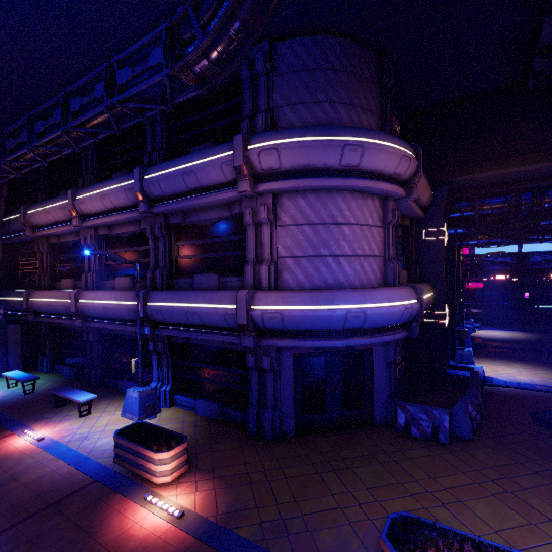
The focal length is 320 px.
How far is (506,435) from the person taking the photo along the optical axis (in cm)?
1026

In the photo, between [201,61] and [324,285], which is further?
[324,285]

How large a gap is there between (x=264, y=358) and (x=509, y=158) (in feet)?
41.7

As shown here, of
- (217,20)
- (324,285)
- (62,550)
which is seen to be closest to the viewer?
(62,550)

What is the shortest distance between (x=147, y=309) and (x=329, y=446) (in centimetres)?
784

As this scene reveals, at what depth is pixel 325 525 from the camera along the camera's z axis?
6.55 m

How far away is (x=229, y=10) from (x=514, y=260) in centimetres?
4916

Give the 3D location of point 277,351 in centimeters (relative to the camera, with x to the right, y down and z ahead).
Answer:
(2, 238, 1010)

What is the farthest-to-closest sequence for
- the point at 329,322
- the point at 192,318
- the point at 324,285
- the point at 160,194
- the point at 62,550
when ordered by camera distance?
the point at 160,194, the point at 192,318, the point at 324,285, the point at 329,322, the point at 62,550

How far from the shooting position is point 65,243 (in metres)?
17.4

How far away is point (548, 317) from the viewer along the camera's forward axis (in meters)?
36.9

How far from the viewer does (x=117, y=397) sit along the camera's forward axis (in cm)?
1386

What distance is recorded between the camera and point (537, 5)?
9.68m

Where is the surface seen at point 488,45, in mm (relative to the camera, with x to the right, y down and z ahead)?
(7082, -7702, 11221)

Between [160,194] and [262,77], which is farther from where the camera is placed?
[160,194]

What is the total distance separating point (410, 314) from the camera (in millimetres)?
10341

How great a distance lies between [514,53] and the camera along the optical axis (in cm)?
1169

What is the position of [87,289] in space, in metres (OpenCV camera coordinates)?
(-8.92, 0.63, 15.02)

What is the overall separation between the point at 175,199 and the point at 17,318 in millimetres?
16424

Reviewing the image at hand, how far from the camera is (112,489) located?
7.65 metres

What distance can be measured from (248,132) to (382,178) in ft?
14.1

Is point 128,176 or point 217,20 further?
point 128,176

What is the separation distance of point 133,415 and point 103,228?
869cm
